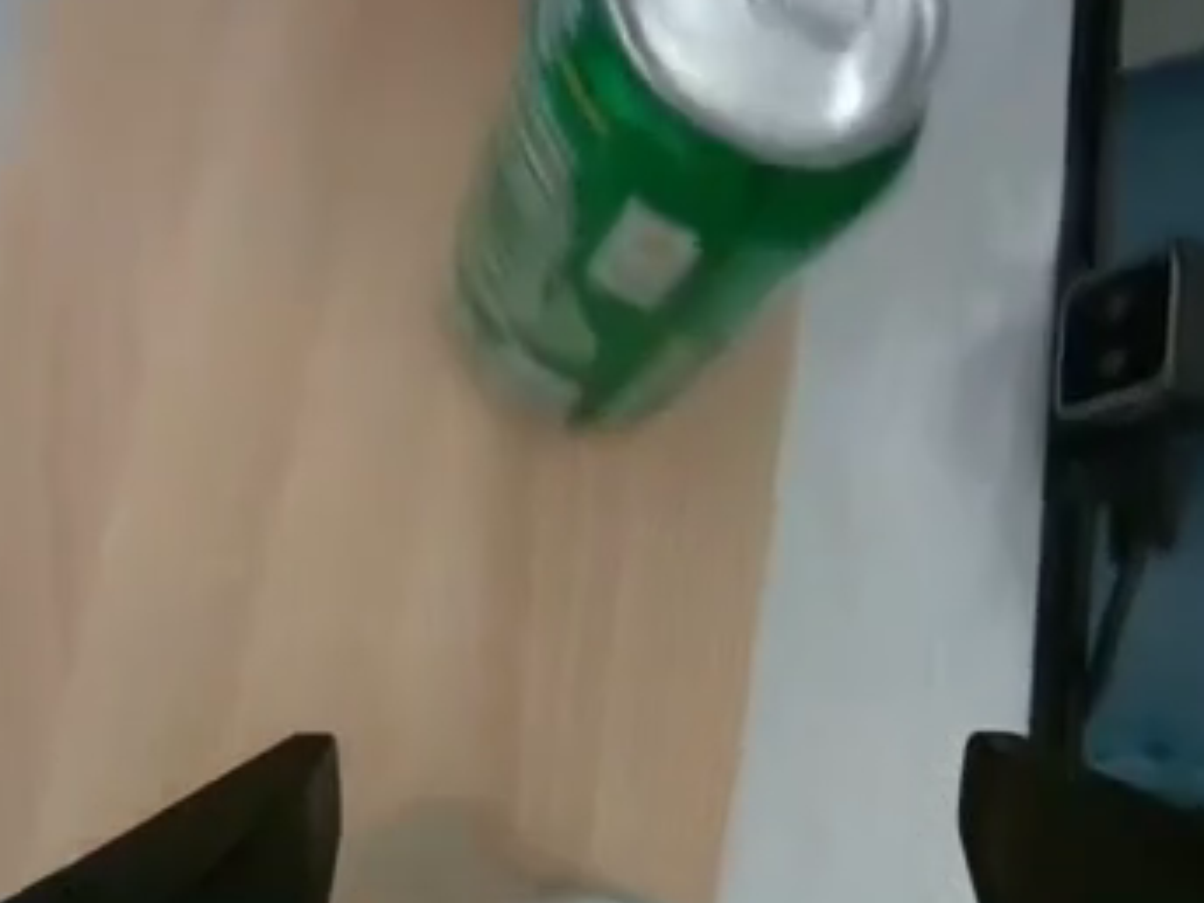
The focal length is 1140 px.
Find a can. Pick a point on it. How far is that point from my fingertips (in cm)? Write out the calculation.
Where the fingertips would meet: pixel (639, 780), depth ≈ 11.0 cm
Can: pixel (708, 131), depth ≈ 15.3 cm
Ahead = object depth - fingertip depth = 15.3 - 11.0 = 4.3 cm
Right of the fingertips ≈ 1.4 cm
Down from the fingertips ≈ -8.0 cm
Straight-line distance = √(ahead² + right² + down²) = √(4.3² + 1.4² + (-8.0)²) = 9.2 cm
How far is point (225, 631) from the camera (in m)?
0.251
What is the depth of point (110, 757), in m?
0.242
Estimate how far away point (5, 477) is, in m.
0.244
